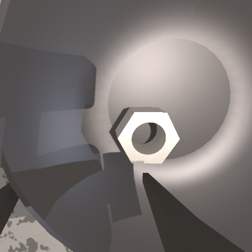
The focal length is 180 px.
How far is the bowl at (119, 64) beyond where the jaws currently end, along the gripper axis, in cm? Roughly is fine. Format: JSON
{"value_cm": 2}

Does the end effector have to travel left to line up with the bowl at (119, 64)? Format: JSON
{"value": false}

